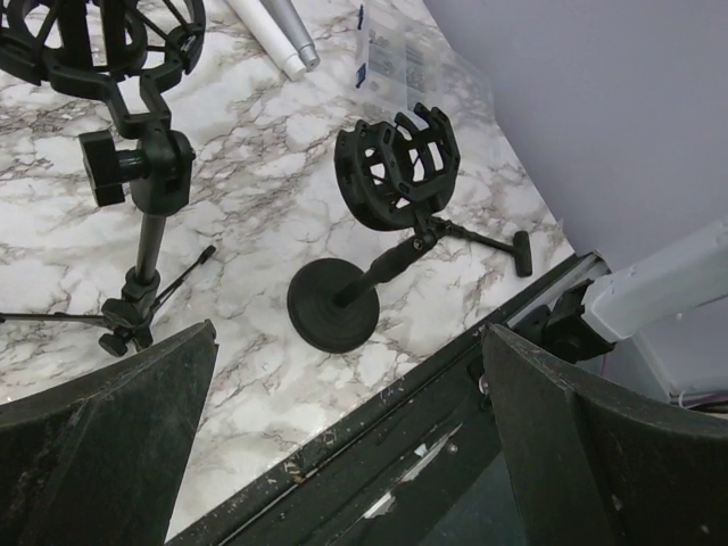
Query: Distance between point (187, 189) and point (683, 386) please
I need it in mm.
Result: 885
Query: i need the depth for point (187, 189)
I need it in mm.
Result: 176
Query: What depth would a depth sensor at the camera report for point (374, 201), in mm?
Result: 318
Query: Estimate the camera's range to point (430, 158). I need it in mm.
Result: 353
